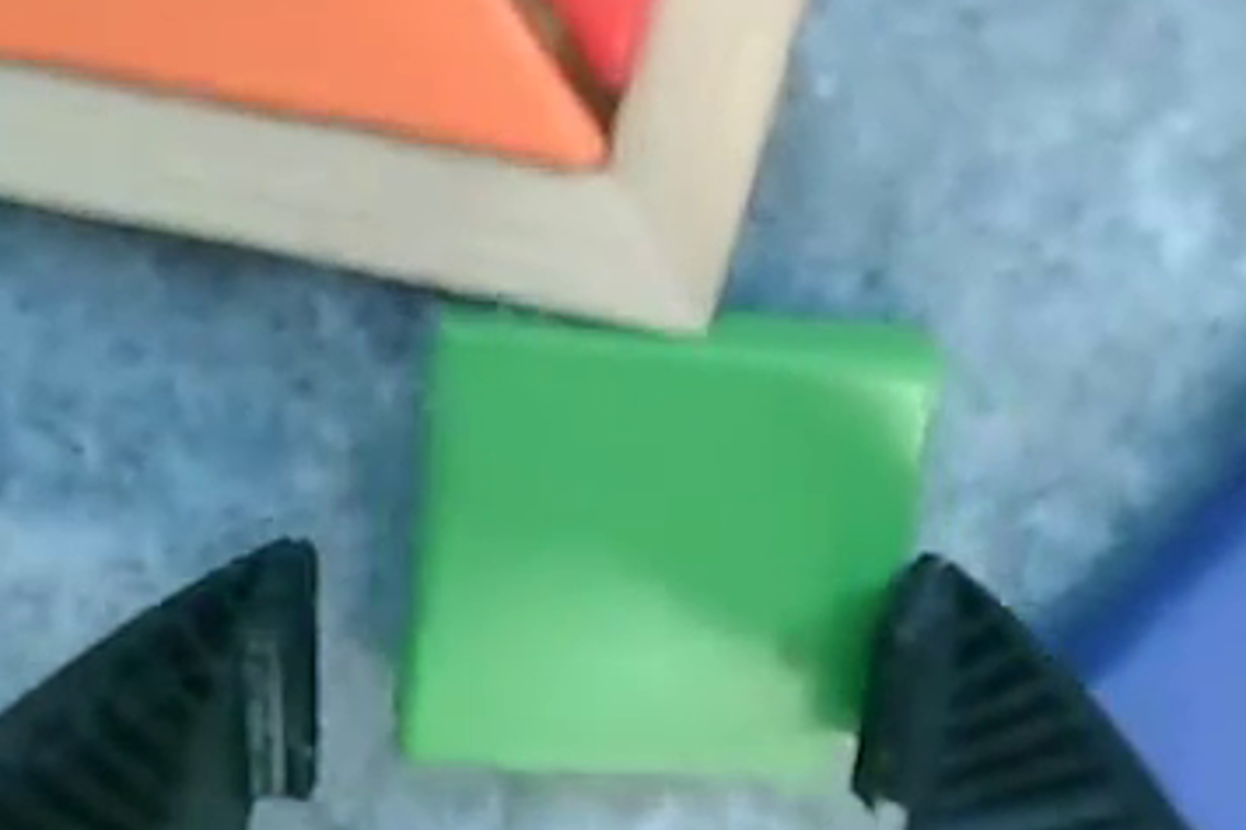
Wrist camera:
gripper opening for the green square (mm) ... 34
